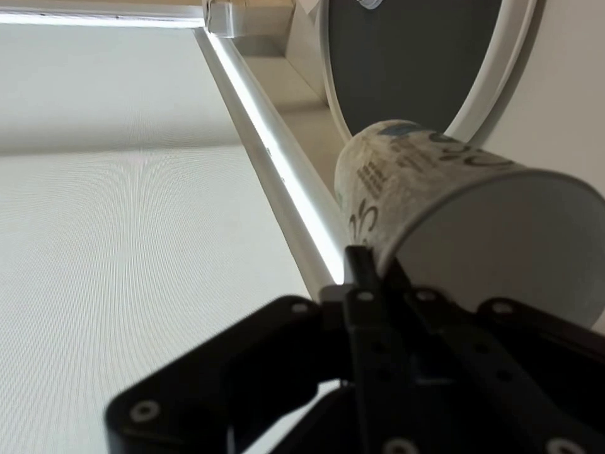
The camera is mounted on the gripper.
held cup position in the image = (411, 176)
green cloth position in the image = not visible
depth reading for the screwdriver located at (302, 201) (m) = not in the image
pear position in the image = pear not found
